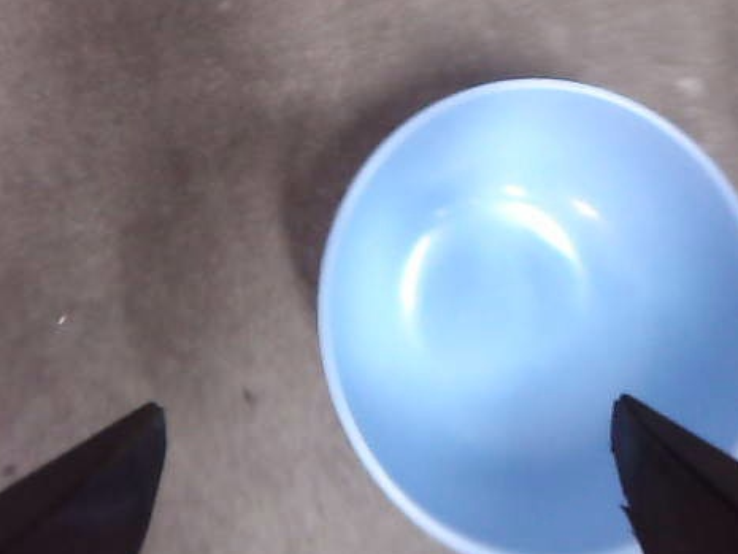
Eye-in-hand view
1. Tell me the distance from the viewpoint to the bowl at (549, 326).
The depth is 25.0 centimeters.
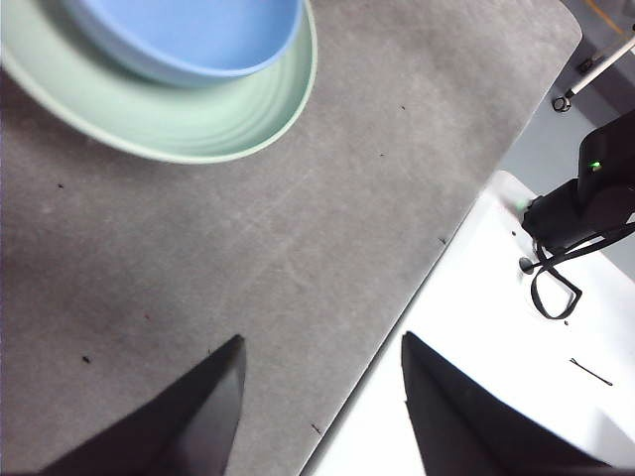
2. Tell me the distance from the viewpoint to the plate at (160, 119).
The depth is 30.9 centimeters.
